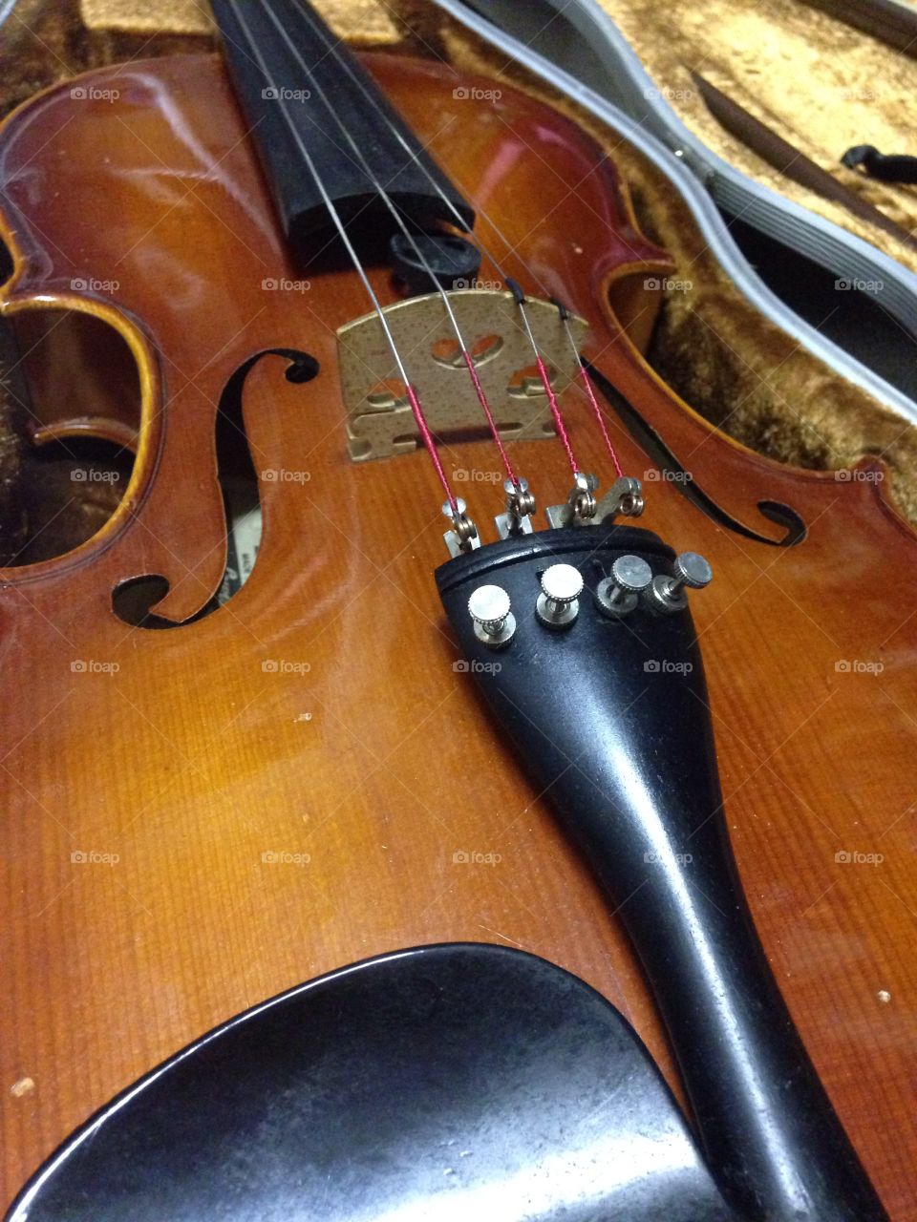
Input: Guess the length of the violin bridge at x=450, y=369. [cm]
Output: 3.9 centimetres
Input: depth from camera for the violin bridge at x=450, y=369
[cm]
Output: 17.9 centimetres
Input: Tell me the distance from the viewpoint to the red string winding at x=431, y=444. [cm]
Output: 17.0 centimetres
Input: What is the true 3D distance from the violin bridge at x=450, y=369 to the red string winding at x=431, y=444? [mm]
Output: 16 millimetres
